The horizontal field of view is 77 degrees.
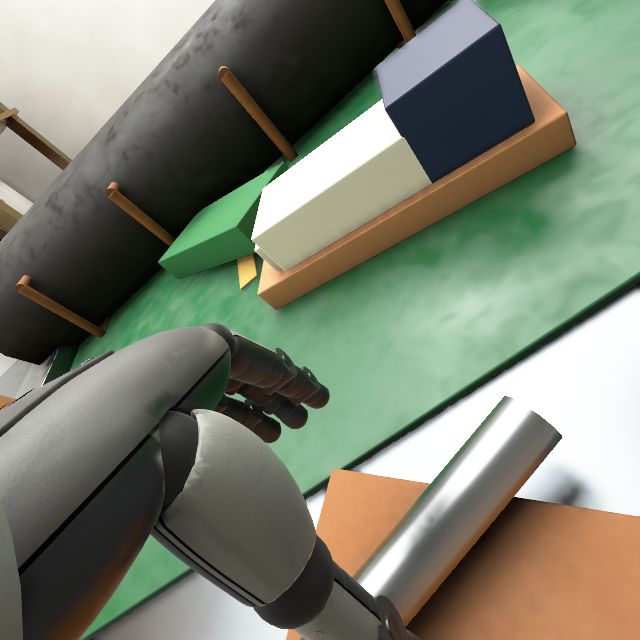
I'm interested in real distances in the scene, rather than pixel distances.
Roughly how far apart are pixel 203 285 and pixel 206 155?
0.224 metres

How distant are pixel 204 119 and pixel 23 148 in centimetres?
279.4

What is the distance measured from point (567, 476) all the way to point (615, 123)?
0.252 meters

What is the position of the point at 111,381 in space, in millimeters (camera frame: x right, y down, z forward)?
(-37, 11, 72)

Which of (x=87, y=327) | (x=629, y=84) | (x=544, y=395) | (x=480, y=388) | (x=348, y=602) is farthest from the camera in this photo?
(x=87, y=327)

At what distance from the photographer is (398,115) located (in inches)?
11.49

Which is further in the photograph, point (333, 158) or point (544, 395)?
point (333, 158)

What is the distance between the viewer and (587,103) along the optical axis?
315 millimetres

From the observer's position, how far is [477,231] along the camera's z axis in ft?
1.022

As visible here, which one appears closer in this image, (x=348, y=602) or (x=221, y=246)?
(x=348, y=602)

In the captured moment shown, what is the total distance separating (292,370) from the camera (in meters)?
0.152

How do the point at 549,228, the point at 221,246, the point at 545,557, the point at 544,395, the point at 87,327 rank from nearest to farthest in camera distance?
the point at 545,557, the point at 544,395, the point at 549,228, the point at 221,246, the point at 87,327

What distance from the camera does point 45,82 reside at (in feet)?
8.110

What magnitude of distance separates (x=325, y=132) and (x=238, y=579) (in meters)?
0.684

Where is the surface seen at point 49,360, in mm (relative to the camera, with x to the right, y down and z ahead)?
(-549, 82, 817)

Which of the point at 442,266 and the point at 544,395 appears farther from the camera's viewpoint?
the point at 442,266

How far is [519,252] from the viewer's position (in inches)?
10.82

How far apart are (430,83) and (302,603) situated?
0.998 feet

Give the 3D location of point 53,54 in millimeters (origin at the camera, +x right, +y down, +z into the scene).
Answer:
(-1592, -1586, 2403)

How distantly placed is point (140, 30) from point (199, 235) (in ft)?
8.534

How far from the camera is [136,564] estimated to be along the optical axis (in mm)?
342

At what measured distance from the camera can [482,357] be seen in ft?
0.812

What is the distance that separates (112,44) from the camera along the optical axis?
243.4 cm
